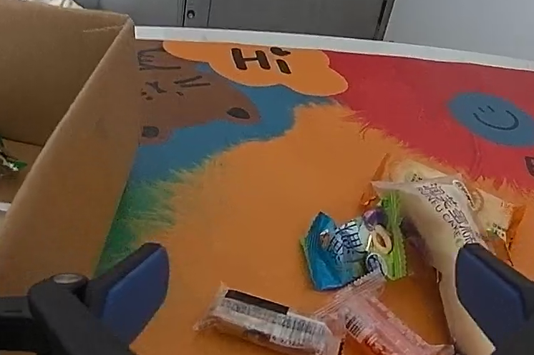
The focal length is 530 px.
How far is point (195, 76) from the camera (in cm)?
42.1
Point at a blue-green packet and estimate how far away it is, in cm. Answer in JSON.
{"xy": [356, 243], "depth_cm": 26.7}
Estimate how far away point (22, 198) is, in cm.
14.7
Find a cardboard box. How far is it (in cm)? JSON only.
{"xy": [91, 104], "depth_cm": 20.3}
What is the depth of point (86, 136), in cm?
20.1
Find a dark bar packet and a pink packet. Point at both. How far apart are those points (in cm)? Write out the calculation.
Dark bar packet: pixel (267, 326), depth ≈ 22.2 cm
Pink packet: pixel (385, 340), depth ≈ 22.4 cm
Offset across the image ≈ 5.3 cm
Depth offset = 22.4 - 22.2 = 0.2 cm
Straight-line distance = √(offset across the image² + depth offset²) = √(5.3² + 0.2²) = 5.3 cm
